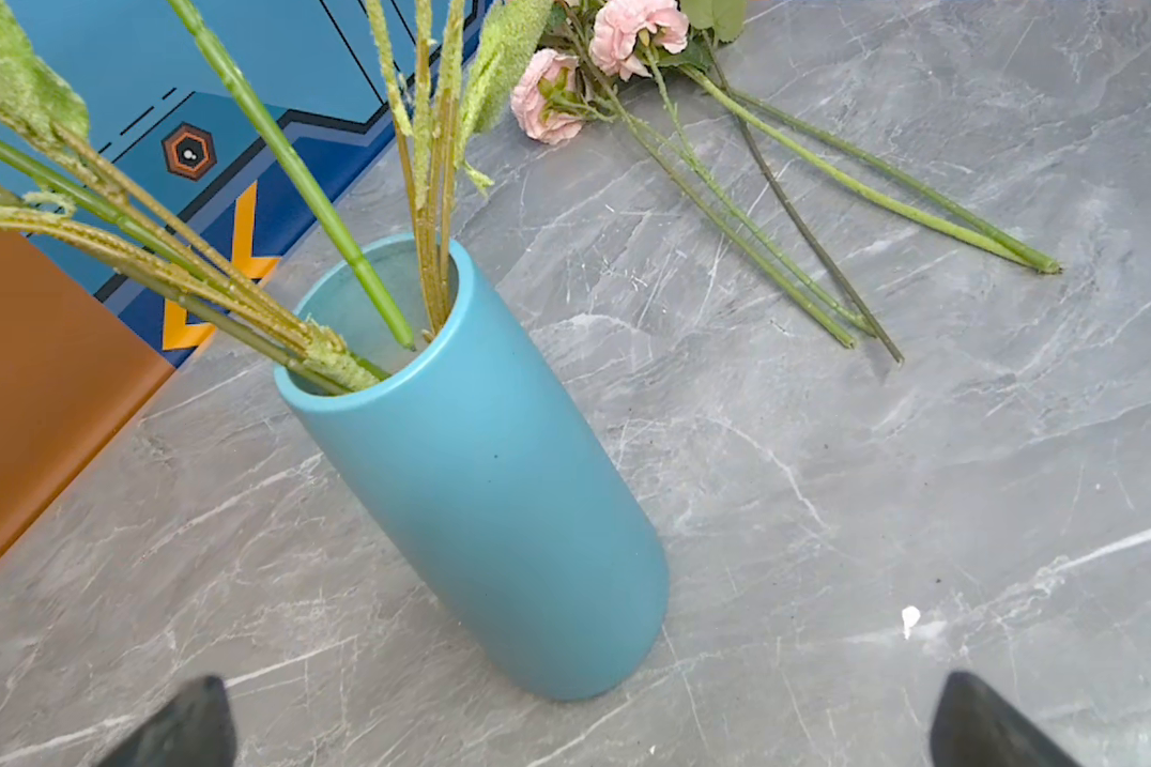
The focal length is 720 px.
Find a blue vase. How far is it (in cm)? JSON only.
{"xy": [464, 448], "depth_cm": 22.5}
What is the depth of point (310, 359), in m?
0.222
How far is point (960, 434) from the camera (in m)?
0.366
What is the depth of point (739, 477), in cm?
39.2
